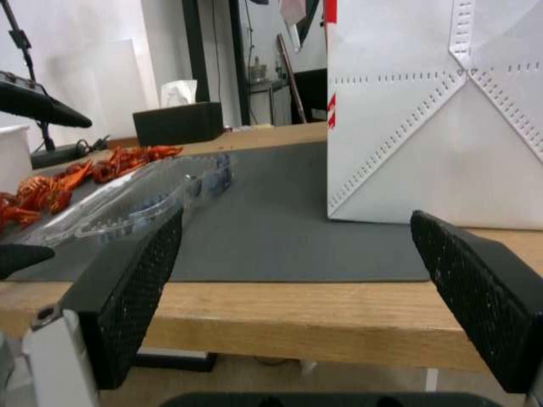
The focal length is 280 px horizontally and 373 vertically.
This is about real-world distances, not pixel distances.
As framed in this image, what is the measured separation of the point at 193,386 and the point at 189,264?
41.06 inches

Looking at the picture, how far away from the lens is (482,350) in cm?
8.2

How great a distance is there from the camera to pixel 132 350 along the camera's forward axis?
0.080 m

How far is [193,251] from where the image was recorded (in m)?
0.254

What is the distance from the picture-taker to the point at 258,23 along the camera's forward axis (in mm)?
2309

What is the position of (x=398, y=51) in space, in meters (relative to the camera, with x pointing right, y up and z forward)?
(0.093, 0.086, 0.202)

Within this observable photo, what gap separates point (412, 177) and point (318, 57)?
103.25 inches

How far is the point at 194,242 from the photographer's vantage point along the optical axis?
0.874ft

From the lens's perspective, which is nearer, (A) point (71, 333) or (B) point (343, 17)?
(A) point (71, 333)

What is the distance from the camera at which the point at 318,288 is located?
0.189m

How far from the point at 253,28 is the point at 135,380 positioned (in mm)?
2032

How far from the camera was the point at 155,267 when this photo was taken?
9.3 cm

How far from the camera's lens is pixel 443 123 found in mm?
204

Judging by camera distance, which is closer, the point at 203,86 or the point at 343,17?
the point at 343,17

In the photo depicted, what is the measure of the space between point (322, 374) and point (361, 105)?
3.373ft

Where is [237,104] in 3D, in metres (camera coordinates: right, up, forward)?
(-0.188, 0.405, 1.464)

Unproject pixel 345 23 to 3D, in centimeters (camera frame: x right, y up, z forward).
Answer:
(5.6, 10.7, 21.2)

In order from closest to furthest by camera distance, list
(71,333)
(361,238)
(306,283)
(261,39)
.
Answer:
(71,333) < (306,283) < (361,238) < (261,39)

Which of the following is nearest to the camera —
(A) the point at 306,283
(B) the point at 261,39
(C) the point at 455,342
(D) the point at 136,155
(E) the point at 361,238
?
(C) the point at 455,342

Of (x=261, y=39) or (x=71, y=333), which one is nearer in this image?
(x=71, y=333)

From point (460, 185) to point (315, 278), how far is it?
12.9 centimetres

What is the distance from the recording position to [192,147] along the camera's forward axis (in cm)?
69.6

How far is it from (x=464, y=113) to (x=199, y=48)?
35.98 inches
